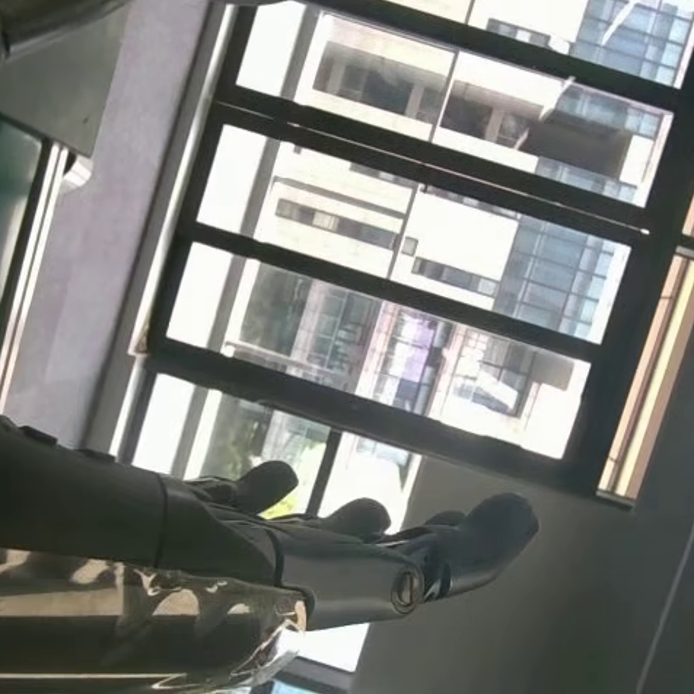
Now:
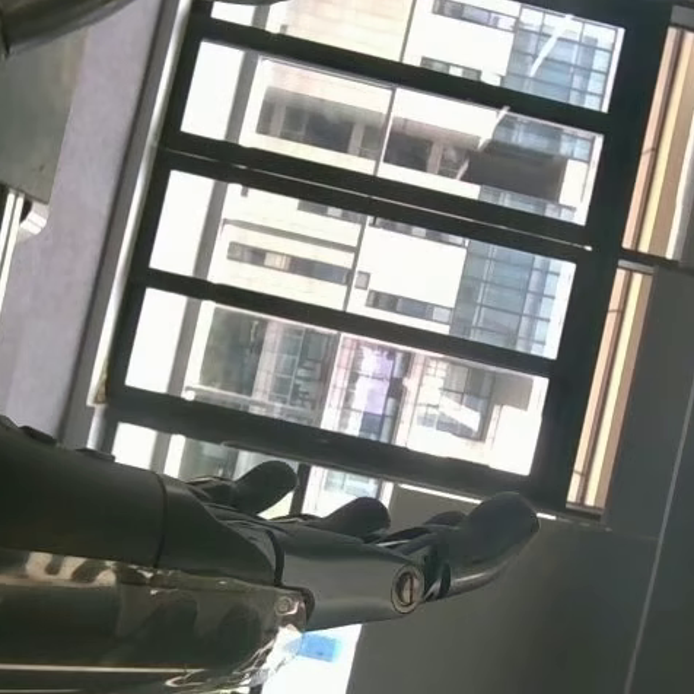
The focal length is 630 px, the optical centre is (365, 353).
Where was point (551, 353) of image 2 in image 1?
[597, 336]
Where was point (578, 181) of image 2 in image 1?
[641, 159]
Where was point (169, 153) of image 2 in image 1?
[223, 107]
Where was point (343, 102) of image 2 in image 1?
[404, 62]
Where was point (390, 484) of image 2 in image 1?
[419, 456]
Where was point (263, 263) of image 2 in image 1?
[311, 222]
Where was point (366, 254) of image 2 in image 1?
[415, 220]
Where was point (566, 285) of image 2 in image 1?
[619, 267]
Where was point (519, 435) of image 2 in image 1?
[555, 415]
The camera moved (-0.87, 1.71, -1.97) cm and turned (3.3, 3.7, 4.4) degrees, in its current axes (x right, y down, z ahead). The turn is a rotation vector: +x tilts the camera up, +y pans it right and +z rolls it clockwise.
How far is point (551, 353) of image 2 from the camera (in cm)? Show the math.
Same point in image 1: (597, 336)
Lens distortion: small
Corrected for the turn = (597, 336) rotated by (-3.3, -3.7, -4.4) degrees = (551, 356)
Shift in y = 356 - 353 = 3 px, too small to triangulate
Depth by eye: about 284.7 cm
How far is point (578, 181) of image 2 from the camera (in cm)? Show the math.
Same point in image 1: (641, 159)
Lens distortion: small
Corrected for the turn = (641, 159) rotated by (-3.3, -3.7, -4.4) degrees = (576, 184)
Shift in y = 184 - 181 = 3 px, too small to triangulate
Depth by eye: about 286.9 cm
